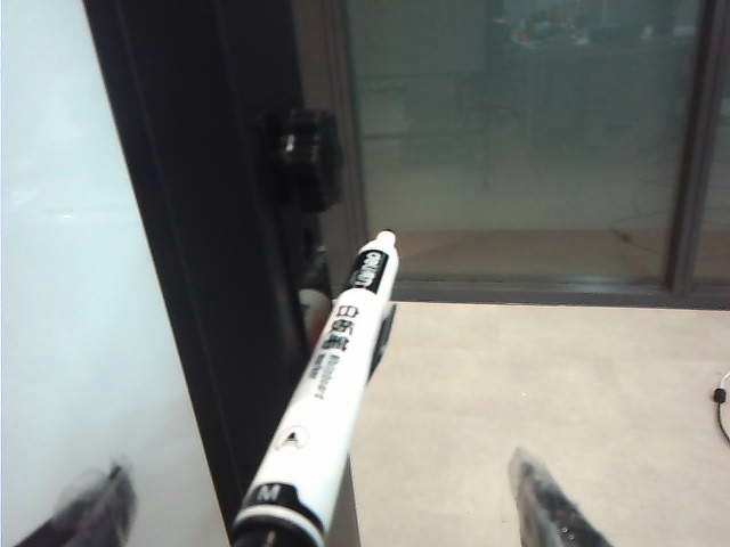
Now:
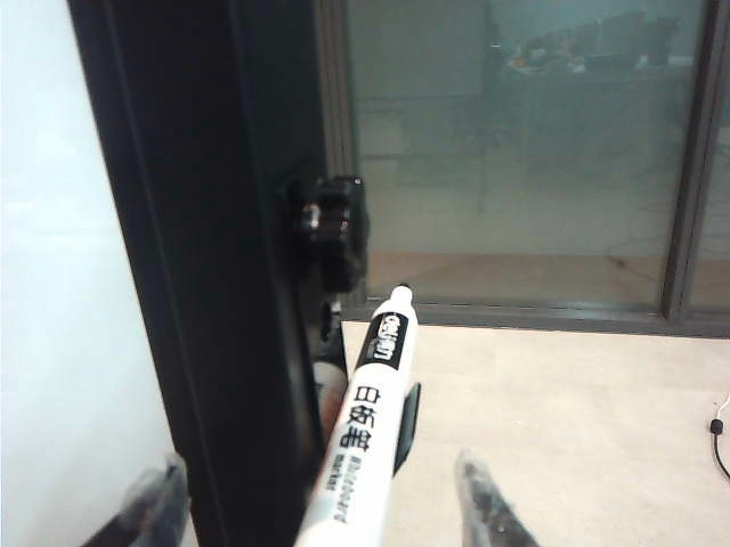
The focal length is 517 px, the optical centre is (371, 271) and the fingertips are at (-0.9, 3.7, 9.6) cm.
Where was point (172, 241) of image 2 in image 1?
[169, 166]
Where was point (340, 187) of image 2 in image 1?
[311, 116]
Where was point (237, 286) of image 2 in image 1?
[225, 205]
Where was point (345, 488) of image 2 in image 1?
[325, 376]
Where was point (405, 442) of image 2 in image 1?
[380, 348]
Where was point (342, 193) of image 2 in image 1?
[312, 120]
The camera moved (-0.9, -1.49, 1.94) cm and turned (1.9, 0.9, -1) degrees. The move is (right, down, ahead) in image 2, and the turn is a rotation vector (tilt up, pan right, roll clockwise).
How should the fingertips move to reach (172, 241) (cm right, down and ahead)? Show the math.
Match in image 1: (169, 166)
Lens distortion: small
With the camera's turn undone = (169, 166) rotated by (-1.9, -0.9, 1) degrees = (163, 180)
Disparity in y = 180 − 241 = -61 px
Pixels from centre = 180 − 271 = -91 px
Depth = (focal length × move down − pixels from centre × move ahead) ÷ disparity = (517 × (-1.49) − (-91) × 1.94) ÷ (-61) = (-770.33 − (-176.54)) ÷ (-61) = -593.79 ÷ (-61) = 9.7 cm
Right of the camera = (x − centre x) × depth ÷ focal length = (172 − 371) × 9.7 ÷ 517 = -3.7 cm
Down from the camera = (y − centre y) × depth ÷ focal length = (241 − 271) × 9.7 ÷ 517 = -0.6 cm
Offset = (right, down, depth) − fingertips = (-3.7, -0.6, 9.7) − (-0.9, 3.7, 9.6) = (-2.8, -4.3, 0.1) cm
Is that point where the fingertips would close? no
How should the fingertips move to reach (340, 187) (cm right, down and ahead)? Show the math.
Match in image 1: (311, 116)
Lens distortion: small
With the camera's turn undone = (311, 116) rotated by (-1.9, -0.9, 1) degrees = (306, 133)
Disparity in y = 133 − 187 = -54 px
Pixels from centre = 133 − 271 = -138 px
Depth = (focal length × move down − pixels from centre × move ahead) ÷ disparity = (517 × (-1.49) − (-138) × 1.94) ÷ (-54) = (-770.33 − (-267.72)) ÷ (-54) = -502.61 ÷ (-54) = 9.3 cm
Right of the camera = (x − centre x) × depth ÷ focal length = (340 − 371) × 9.3 ÷ 517 = -0.6 cm
Down from the camera = (y − centre y) × depth ÷ focal length = (187 − 271) × 9.3 ÷ 517 = -1.5 cm
Offset = (right, down, depth) − fingertips = (-0.6, -1.5, 9.3) − (-0.9, 3.7, 9.6) = (0.3, -5.2, -0.3) cm
Is that point where the fingertips would close? no
